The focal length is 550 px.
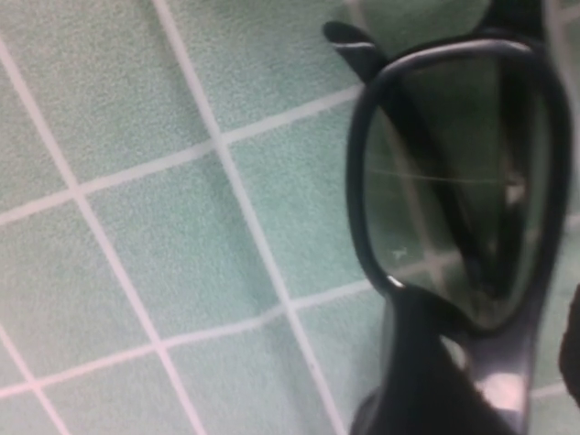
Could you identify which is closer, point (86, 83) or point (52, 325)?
point (86, 83)

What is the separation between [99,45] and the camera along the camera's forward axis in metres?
0.130

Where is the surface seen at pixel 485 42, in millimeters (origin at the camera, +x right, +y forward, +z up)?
(42, 122, 38)

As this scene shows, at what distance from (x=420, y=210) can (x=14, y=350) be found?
0.391 ft

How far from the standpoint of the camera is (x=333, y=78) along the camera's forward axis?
0.429ft

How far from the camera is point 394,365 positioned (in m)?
0.061

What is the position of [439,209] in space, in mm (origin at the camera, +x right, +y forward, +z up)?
(37, 139, 2)

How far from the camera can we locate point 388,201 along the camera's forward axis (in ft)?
0.456

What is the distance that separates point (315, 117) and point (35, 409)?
12.0 cm

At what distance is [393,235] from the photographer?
14.2cm

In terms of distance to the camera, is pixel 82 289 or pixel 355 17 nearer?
pixel 355 17

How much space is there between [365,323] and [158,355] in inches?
2.32

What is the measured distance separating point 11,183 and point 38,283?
28 mm

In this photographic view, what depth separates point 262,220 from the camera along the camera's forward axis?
0.143m

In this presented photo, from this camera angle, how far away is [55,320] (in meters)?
0.155

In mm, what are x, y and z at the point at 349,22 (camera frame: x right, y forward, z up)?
(13, 126, 44)

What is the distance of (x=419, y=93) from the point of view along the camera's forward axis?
0.130 meters

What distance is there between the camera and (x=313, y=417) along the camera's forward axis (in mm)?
163

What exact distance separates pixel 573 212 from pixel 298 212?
2.69 inches

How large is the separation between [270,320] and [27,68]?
0.087 meters
